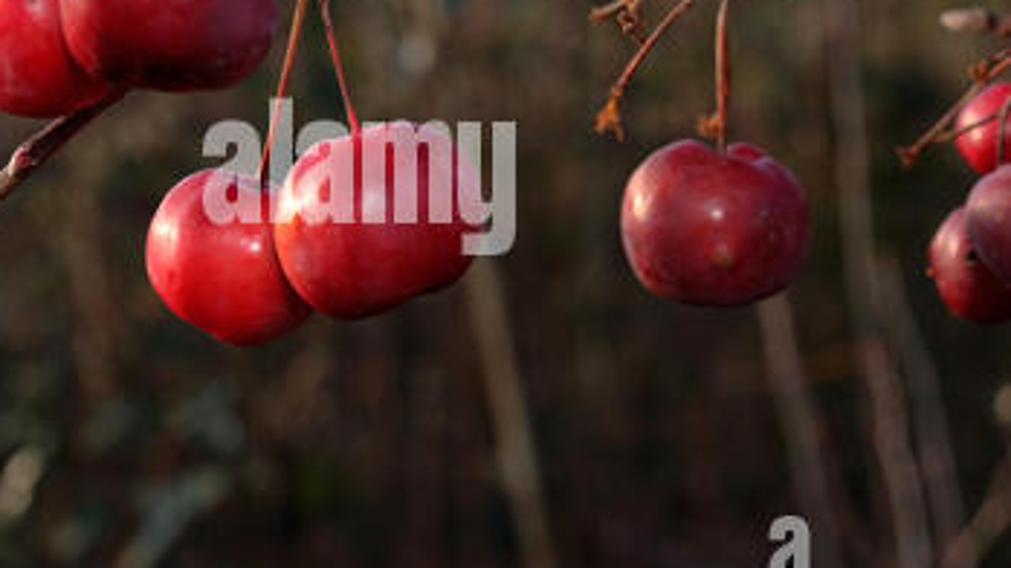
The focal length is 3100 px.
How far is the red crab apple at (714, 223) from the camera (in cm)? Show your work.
Opposite edges: (619, 223), (810, 223)
Actual size: about 2.5 cm
Apparent size = 810 - 619 = 191 px
Depth = focal length * actual size / apparent size = 3100 * 2.5 / 191 = 40.6 cm
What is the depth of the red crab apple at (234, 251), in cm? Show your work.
Opposite edges: (186, 176), (258, 343)
Actual size: about 2.1 cm
Apparent size = sqrt((258 - 186)^2 + (343 - 176)^2) = 182 px
Depth = focal length * actual size / apparent size = 3100 * 2.1 / 182 = 35.8 cm
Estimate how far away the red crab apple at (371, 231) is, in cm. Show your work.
Opposite edges: (273, 225), (471, 225)
Actual size: about 2.2 cm
Apparent size = 471 - 273 = 198 px
Depth = focal length * actual size / apparent size = 3100 * 2.2 / 198 = 34.4 cm
